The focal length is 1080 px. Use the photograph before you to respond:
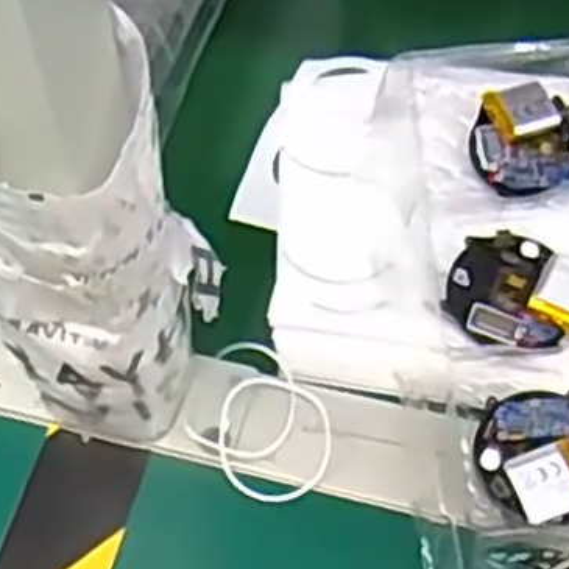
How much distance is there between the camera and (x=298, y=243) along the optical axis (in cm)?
38.5

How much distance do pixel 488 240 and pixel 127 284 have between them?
137 millimetres

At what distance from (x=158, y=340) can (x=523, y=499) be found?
123 millimetres

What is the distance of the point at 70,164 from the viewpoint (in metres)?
0.262

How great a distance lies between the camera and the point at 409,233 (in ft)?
1.260

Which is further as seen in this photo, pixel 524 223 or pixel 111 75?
pixel 524 223

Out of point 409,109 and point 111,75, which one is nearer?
point 111,75

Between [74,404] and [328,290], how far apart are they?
9.6cm

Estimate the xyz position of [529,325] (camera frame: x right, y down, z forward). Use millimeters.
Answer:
(81, 14, 357)

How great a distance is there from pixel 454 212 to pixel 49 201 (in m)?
0.163

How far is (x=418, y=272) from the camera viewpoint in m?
0.375

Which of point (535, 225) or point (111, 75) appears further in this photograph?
point (535, 225)

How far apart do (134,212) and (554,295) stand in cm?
14.8

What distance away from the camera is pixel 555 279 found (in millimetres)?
358

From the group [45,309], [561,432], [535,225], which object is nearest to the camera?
[45,309]

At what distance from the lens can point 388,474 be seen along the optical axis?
14.43 inches

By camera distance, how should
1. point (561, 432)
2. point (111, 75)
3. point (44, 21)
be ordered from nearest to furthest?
point (44, 21) → point (111, 75) → point (561, 432)

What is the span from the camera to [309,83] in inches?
16.83

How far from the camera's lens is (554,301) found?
35.4 cm

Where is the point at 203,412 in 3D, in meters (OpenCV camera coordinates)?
(-0.029, 0.046, 0.383)

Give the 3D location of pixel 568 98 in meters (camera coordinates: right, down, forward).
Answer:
(0.104, -0.067, 0.402)

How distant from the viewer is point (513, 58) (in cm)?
40.6

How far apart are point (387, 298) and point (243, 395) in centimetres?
6.3
